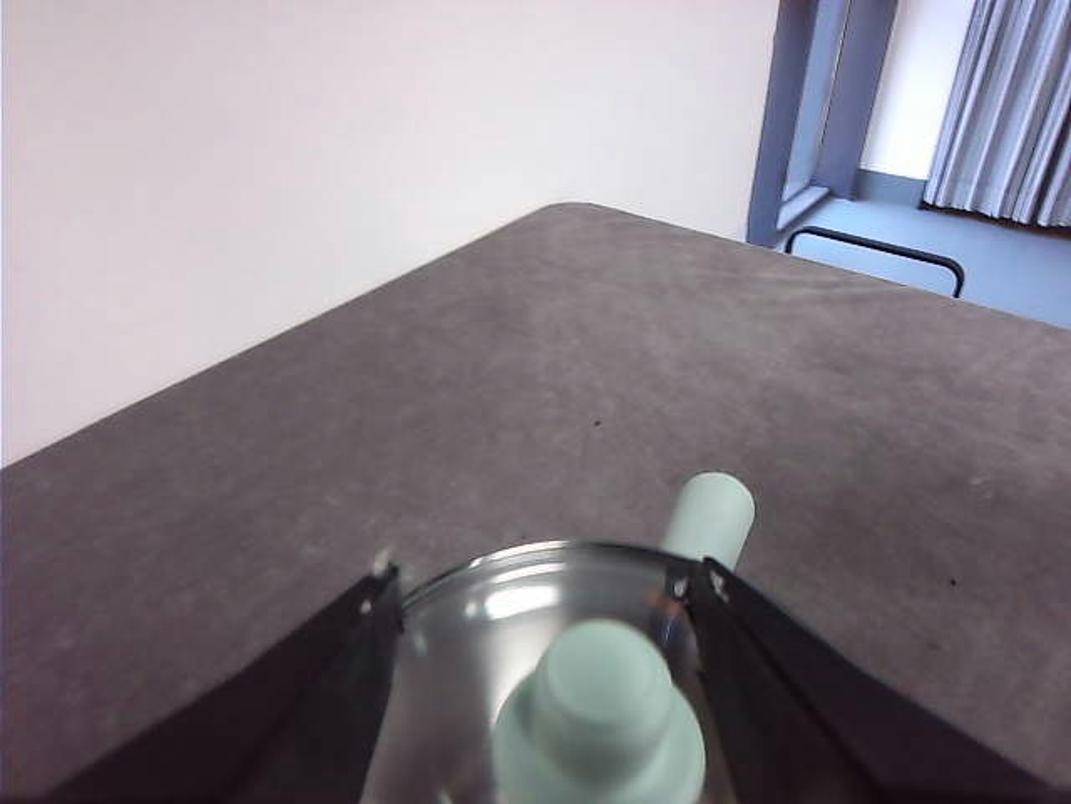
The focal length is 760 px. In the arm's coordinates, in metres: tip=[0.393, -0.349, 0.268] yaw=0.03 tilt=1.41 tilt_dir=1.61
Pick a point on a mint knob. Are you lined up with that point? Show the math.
Mint knob: at (598, 727)
Spot straight below the gripper: (561, 766)
Offset right in the picture ~ 0.008 m
Offset up in the picture ~ 0.004 m
Picture right, in the arm's axes = (cos(yaw), sin(yaw)) = (cos(0.03), sin(0.03)) = (1.000, 0.030)
Picture up, in the arm's axes = (-sin(yaw), cos(yaw)) = (-0.030, 1.000)
Move = offset right * picture right + offset up * picture up = 0.008 * (1.000, 0.030) + 0.004 * (-0.030, 1.000) = (0.008, 0.004) m
Goal = tip + move = (0.393, -0.349) + (0.008, 0.004) = (0.401, -0.345) m
Length of the move = sqrt(0.008**2 + 0.004**2) = 0.009 m
Lined up (within 0.02 m)? 0.009 < 0.02, so yes
